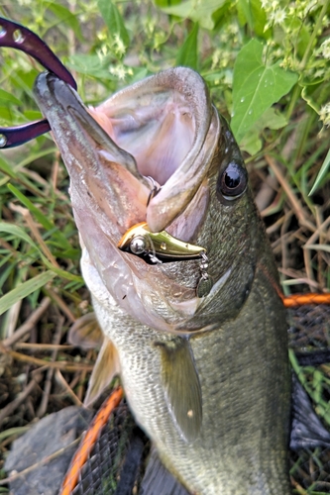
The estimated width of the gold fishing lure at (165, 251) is 0.5 in.
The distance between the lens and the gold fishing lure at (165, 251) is 11.5 in.
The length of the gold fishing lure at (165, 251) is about 1.7 in.
